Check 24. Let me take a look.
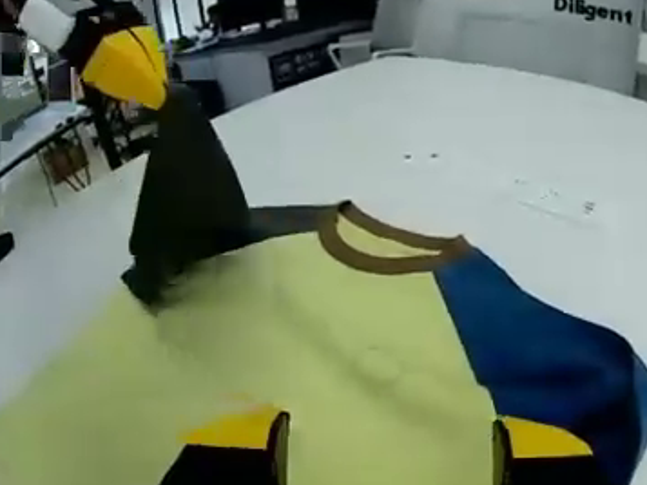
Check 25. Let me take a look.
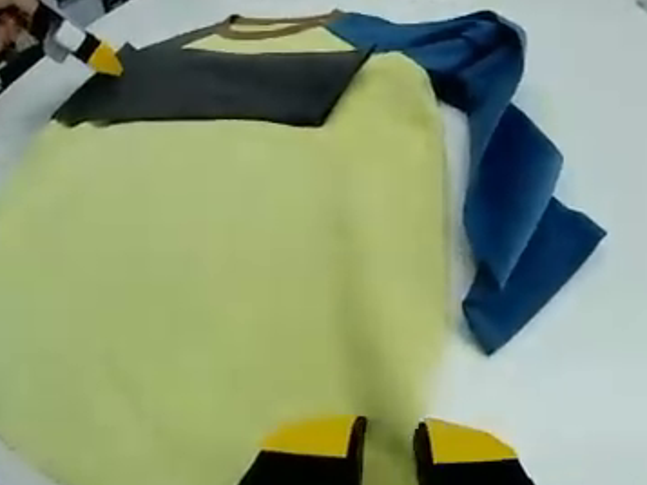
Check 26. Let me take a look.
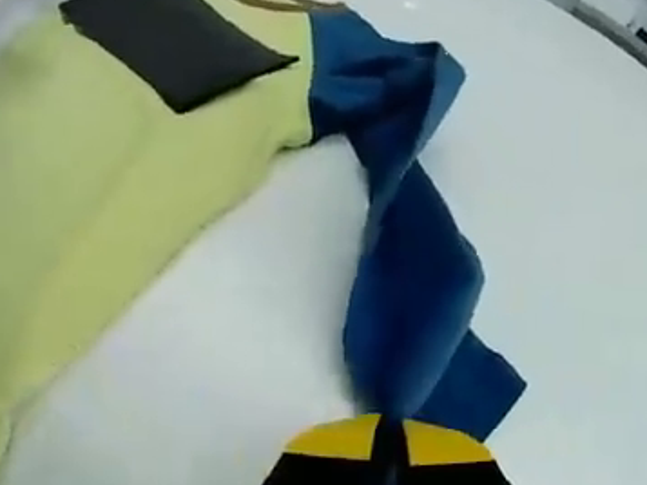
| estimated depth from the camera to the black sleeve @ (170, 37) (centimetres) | 24.9 |
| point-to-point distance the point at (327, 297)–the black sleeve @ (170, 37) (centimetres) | 23.9 |
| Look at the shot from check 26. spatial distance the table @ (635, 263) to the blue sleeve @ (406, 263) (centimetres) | 17.9 |
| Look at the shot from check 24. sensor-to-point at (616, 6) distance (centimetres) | 144.7 |
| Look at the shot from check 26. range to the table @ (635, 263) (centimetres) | 19.3 |
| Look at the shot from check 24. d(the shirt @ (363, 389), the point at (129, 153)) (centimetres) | 371.1 |
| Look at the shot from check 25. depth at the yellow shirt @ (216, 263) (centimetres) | 16.6 |
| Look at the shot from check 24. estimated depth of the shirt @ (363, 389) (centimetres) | 21.3 |
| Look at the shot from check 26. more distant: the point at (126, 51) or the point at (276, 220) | point at (126, 51) |
